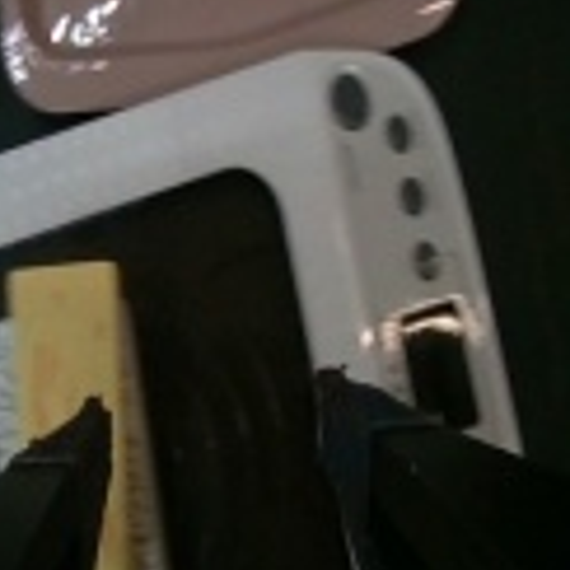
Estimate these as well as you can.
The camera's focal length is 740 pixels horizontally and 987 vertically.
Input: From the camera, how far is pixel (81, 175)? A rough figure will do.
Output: 21 centimetres
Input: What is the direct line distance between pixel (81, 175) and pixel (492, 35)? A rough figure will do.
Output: 14 centimetres
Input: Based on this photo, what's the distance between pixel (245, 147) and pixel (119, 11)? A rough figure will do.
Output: 7 centimetres
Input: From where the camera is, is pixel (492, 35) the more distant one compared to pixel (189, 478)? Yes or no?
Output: yes
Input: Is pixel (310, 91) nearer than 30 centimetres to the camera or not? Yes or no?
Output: yes
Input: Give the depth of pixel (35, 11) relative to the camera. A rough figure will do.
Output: 24 centimetres
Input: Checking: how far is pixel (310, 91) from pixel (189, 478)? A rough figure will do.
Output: 9 centimetres
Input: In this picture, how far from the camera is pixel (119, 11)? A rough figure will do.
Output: 24 centimetres
